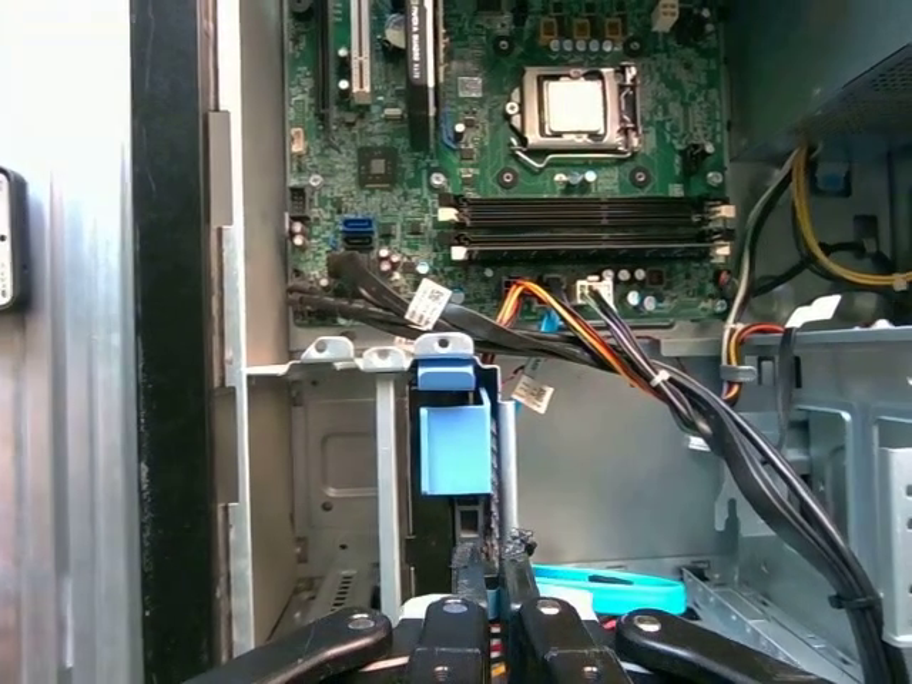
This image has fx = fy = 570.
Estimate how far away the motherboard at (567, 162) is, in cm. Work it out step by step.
Physical size: about 24.2 cm
Endpoints: (289, 162), (724, 162)
Size in the image = 724 - 289 = 435 px
Depth = focal length * physical size / size in the image = 570 * 24.2 / 435 = 31.7 cm
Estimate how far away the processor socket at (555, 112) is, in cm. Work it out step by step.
Physical size: about 7.3 cm
Endpoints: (508, 114), (637, 110)
Size in the image = sqrt((637 - 508)^2 + (114 - 110)^2) = 129 px
Depth = focal length * physical size / size in the image = 570 * 7.3 / 129 = 32.3 cm
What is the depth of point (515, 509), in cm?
17.8
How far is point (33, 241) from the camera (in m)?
0.308
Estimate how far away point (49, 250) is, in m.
0.310
